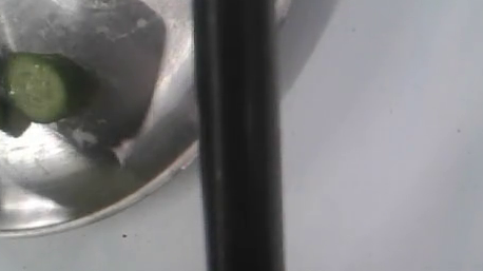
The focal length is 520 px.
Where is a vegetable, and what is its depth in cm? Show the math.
Position in the image: (49, 85)
Edges: (47, 123), (50, 54)
Span in pixels = √((50 - 47)² + (123 - 54)²) = 69 px
True span ≈ 2.3 cm
Distance from the camera = focal length · true span / span in pixels = 520 · 2.3 / 69 = 17.3 cm
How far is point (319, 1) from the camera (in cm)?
16.4
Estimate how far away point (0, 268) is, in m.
0.23
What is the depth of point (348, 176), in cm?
17.6
